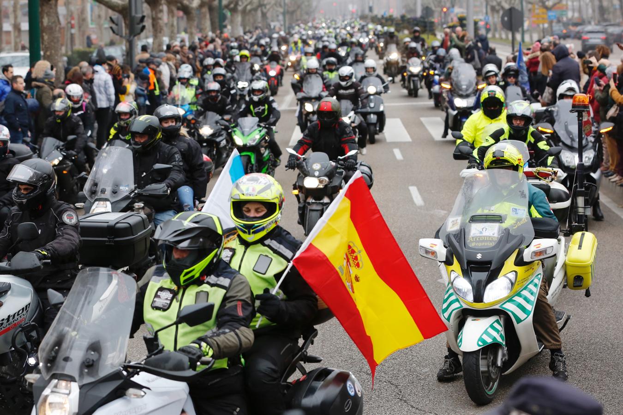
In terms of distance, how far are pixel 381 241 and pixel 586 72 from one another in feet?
45.2

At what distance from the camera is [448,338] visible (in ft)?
21.4

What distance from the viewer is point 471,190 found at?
22.8 ft

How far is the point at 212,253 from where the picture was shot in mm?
4691

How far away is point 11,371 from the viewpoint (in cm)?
598

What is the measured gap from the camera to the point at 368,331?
5.45 metres

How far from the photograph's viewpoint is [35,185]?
668cm

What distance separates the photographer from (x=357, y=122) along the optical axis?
57.1 ft

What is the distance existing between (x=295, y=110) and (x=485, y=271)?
2205 centimetres

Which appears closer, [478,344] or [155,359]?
[155,359]

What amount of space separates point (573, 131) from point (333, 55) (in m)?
16.8

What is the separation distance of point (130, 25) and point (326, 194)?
12.8m

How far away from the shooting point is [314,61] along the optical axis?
21.6 metres

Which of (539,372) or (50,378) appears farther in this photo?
(539,372)

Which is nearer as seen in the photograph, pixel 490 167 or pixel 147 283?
pixel 147 283

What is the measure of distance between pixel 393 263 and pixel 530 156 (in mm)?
4999

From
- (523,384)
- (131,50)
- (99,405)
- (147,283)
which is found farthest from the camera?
(131,50)

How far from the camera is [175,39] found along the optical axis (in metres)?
45.4

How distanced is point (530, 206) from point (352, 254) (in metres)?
2.29

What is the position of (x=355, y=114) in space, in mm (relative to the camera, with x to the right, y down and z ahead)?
(892, -1882, 19453)

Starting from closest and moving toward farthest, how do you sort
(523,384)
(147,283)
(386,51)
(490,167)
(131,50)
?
(523,384)
(147,283)
(490,167)
(131,50)
(386,51)

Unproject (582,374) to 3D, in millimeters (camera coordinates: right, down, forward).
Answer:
(1943, 1192, 6887)

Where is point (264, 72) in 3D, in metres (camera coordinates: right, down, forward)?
(-1.52, -4.32, 30.83)
